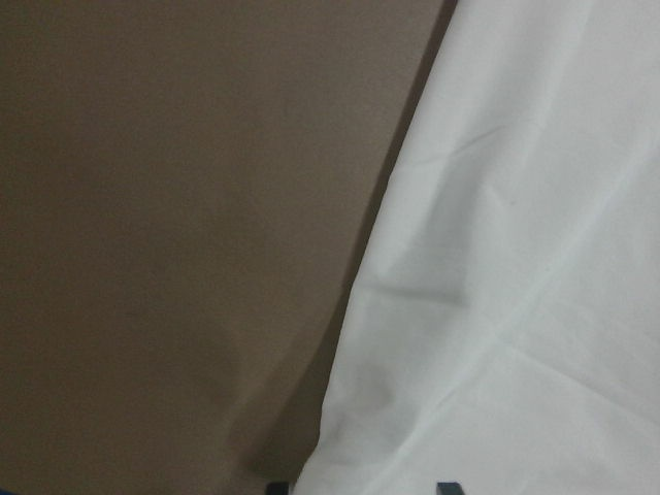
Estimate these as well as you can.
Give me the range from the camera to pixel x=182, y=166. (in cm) 17.7 cm.
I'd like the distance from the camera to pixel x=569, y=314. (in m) 0.245 m.
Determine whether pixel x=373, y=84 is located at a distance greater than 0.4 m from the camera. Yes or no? No.
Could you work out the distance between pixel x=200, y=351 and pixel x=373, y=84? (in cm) 13.2 cm.
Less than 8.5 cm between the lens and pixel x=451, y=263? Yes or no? No.
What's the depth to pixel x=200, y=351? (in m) 0.179 m.
